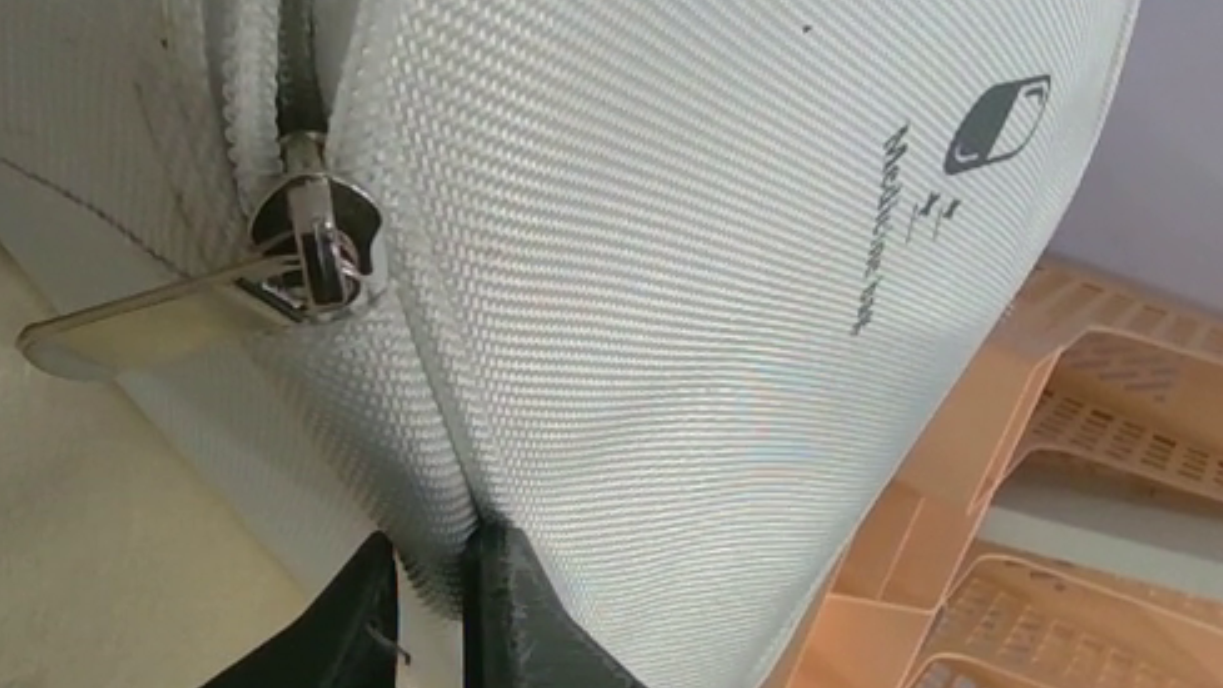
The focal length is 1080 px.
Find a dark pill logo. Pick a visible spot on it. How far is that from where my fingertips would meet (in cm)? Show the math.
Where the fingertips would meet: pixel (449, 550), depth ≈ 14.8 cm
Dark pill logo: pixel (994, 133), depth ≈ 20.5 cm
Ahead = object depth − fingertip depth = 20.5 − 14.8 = 5.7 cm
Right of the fingertips ≈ 10.1 cm
Down from the fingertips ≈ -7.0 cm
Distance = √(ahead² + right² + down²) = √(5.7² + 10.1² + (-7.0)²) = 13.5 cm
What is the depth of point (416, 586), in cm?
14.6
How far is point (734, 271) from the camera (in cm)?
16.2
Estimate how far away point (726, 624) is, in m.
0.223
